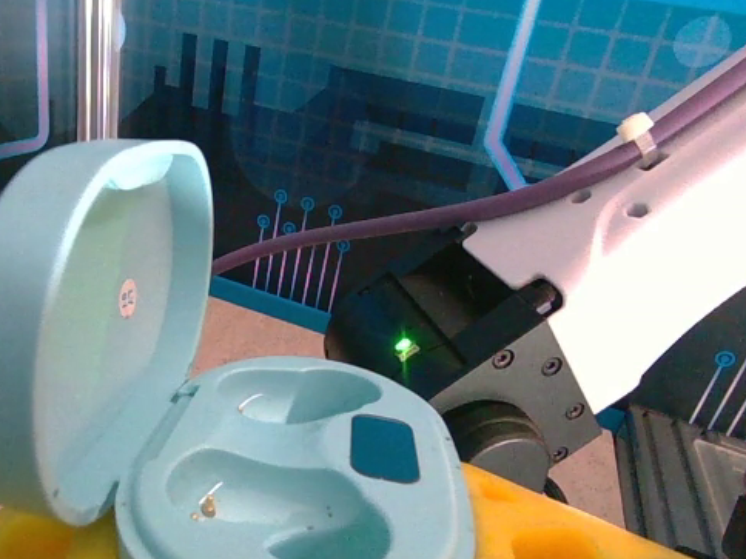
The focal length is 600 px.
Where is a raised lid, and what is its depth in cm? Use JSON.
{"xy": [82, 319], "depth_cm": 7.1}
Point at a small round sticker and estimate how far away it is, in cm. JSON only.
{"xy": [128, 299], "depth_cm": 8.4}
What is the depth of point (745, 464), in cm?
59.7
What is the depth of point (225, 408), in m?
0.08
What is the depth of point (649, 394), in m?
0.66
